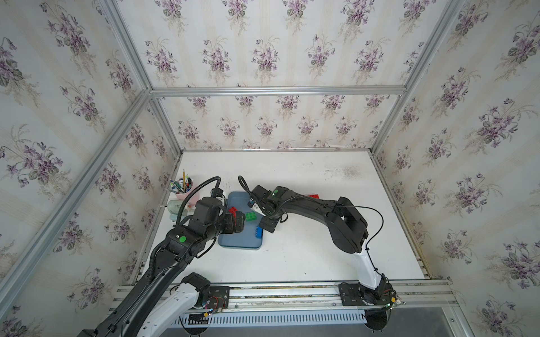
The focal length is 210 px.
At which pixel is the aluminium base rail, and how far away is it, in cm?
(301, 304), 74.0 cm
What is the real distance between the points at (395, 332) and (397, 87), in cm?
99.8
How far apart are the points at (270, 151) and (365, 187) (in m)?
0.575
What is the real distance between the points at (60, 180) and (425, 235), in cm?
132.7
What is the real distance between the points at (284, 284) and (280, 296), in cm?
4.4
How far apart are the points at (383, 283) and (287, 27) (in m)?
0.982
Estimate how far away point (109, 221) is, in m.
0.747
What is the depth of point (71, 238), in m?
0.601
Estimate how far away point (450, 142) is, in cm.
78.1
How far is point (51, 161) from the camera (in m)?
0.549
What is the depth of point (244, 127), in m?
1.163
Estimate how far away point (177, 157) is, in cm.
126.5
